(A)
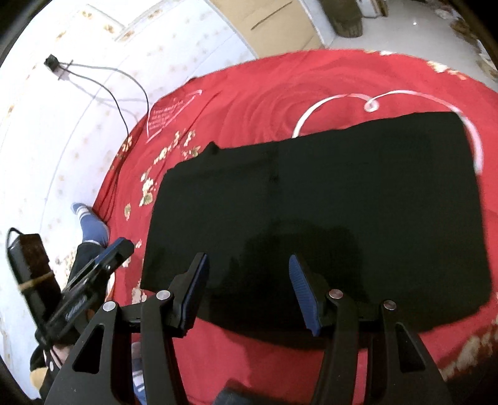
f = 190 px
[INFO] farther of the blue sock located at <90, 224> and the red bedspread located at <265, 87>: blue sock
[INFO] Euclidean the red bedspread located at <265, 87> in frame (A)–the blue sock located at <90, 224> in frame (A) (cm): 59.3
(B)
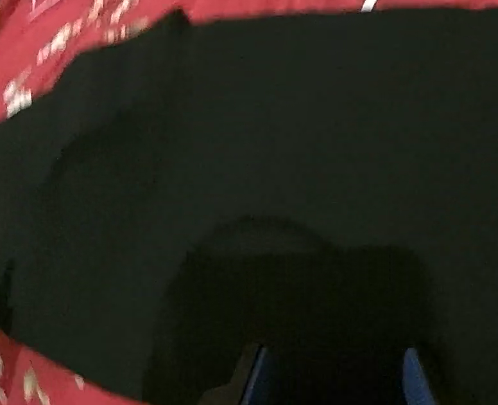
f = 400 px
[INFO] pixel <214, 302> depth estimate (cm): 16.2
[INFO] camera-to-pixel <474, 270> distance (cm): 11.7
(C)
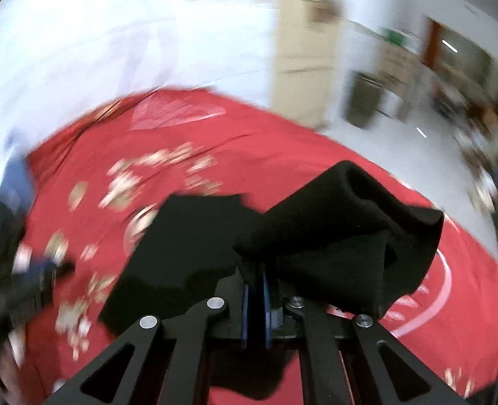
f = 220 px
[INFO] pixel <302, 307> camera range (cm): 7.3
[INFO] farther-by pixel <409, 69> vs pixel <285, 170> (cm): 120.8
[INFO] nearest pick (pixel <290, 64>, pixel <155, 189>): pixel <155, 189>
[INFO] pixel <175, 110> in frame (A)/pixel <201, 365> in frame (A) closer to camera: pixel <201, 365> in frame (A)
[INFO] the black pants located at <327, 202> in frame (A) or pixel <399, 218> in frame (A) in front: pixel <399, 218> in frame (A)
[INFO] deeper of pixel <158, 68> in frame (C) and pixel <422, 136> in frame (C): pixel <422, 136> in frame (C)
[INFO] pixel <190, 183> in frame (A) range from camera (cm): 25.9
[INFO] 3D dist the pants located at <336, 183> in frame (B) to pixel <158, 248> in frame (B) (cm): 8.9
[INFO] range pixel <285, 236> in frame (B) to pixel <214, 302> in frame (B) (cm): 4.1
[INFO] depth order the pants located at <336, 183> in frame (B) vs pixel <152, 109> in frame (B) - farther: pixel <152, 109> in frame (B)
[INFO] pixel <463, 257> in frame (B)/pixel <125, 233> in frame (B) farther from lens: pixel <125, 233> in frame (B)
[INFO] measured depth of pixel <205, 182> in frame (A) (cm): 24.4
